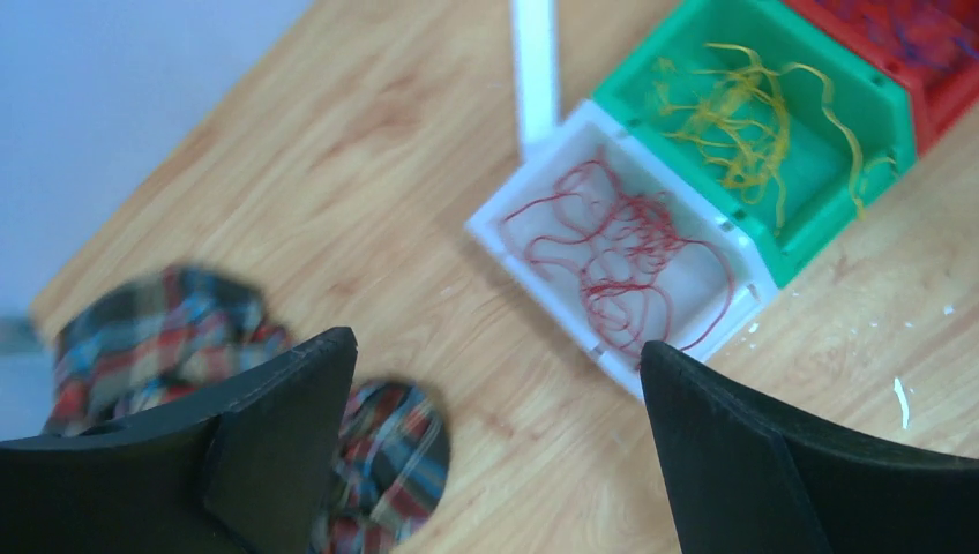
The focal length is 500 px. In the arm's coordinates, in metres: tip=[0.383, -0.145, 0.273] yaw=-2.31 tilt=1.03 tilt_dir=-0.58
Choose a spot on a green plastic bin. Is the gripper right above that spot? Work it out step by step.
Green plastic bin: pixel (830, 208)
Where the gripper would land: (578, 349)
Error right in the picture ~ 0.168 m
Error up in the picture ~ 0.093 m
Picture right, in the arm's axes = (cos(yaw), sin(yaw)) = (cos(-2.31), sin(-2.31)) = (-0.674, -0.739)
Picture up, in the arm's axes = (-sin(yaw), cos(yaw)) = (0.739, -0.674)
Move = error right * picture right + error up * picture up = 0.168 * (-0.674, -0.739) + 0.093 * (0.739, -0.674) = (-0.045, -0.187) m
Goal = tip + move = (0.383, -0.145) + (-0.045, -0.187) = (0.338, -0.332) m
Length of the move = sqrt((-0.045)**2 + (-0.187)**2) = 0.192 m
Lined up (within 0.02 m)? 0.192 >= 0.02, so no
